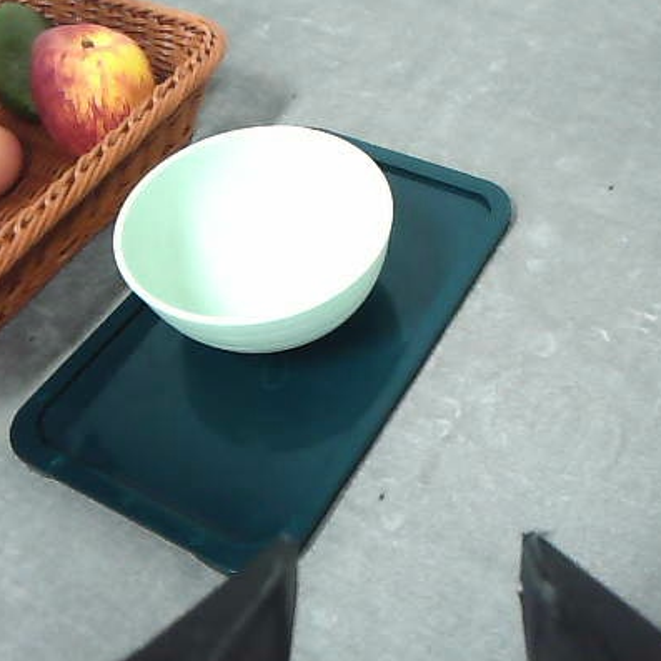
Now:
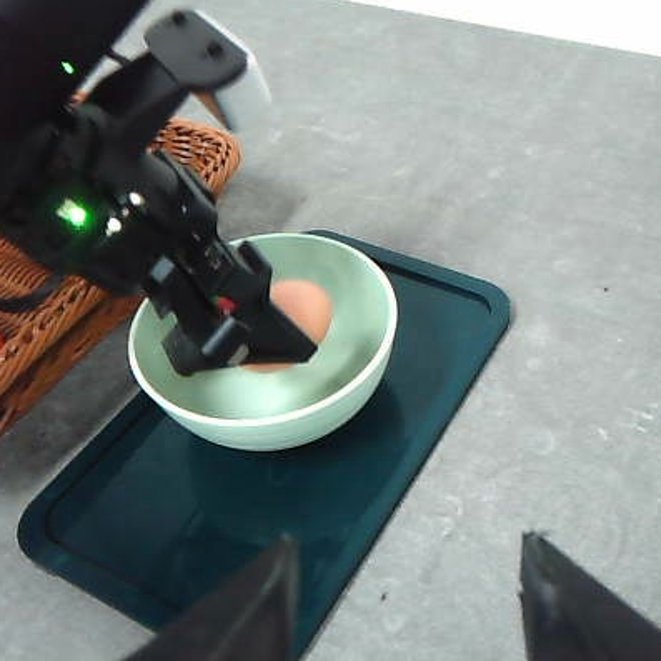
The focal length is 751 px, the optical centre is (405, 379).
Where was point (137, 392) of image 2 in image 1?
[127, 295]
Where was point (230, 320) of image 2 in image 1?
moved
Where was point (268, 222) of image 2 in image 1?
[257, 120]
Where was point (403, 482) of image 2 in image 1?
[401, 384]
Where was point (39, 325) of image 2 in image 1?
[20, 223]
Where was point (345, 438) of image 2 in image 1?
[341, 341]
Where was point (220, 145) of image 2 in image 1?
[204, 34]
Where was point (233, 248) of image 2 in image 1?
moved
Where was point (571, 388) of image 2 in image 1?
[573, 290]
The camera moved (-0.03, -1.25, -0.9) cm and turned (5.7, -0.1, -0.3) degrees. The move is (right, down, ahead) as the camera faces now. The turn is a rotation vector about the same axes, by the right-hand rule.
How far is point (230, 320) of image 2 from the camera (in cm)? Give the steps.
In image 1: it moved, so can't triangulate
Depth by eye ~ 33.1 cm
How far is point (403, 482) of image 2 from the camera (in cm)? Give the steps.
In image 1: (401, 384)
Lens distortion: small
Corrected for the turn = (401, 384) rotated by (-5.7, 0.1, 0.3) degrees = (402, 459)
Disparity in y = 459 - 482 = -23 px
Pixels from centre = 459 - 379 = 80 px
Depth = (focal length * move down - pixels from centre * move ahead) / disparity = (751 * (-1.25) - 80 * (-0.9)) / (-23) = (-938.75 - (-72)) / (-23) = -866.75 / (-23) = 37.7 cm
